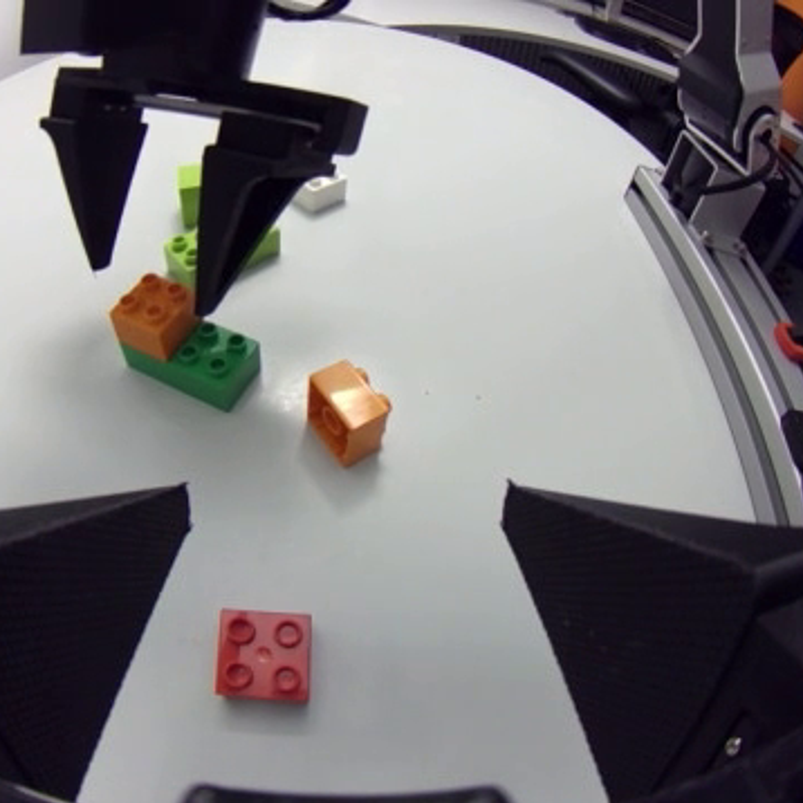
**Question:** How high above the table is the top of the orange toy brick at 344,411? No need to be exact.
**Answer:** 3 centimeters

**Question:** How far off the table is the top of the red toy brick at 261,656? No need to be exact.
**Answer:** 2 centimeters

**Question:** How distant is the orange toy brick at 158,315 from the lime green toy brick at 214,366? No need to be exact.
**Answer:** 3 centimeters

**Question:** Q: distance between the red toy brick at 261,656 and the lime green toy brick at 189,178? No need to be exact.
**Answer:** 28 centimeters

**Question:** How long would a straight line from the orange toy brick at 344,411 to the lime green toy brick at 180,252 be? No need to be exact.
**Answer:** 15 centimeters

